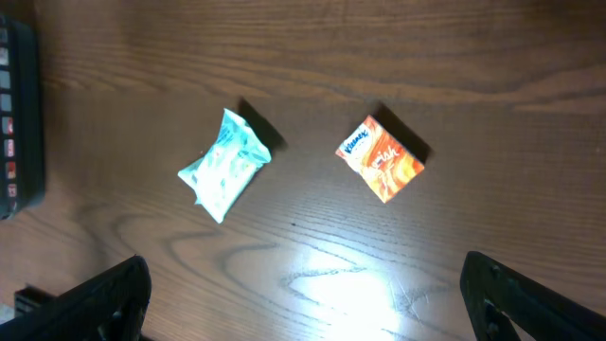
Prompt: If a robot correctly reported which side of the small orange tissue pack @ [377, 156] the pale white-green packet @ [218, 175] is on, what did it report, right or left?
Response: Left

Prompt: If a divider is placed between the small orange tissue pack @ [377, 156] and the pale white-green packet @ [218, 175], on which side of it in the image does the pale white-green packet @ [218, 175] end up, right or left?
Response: Left

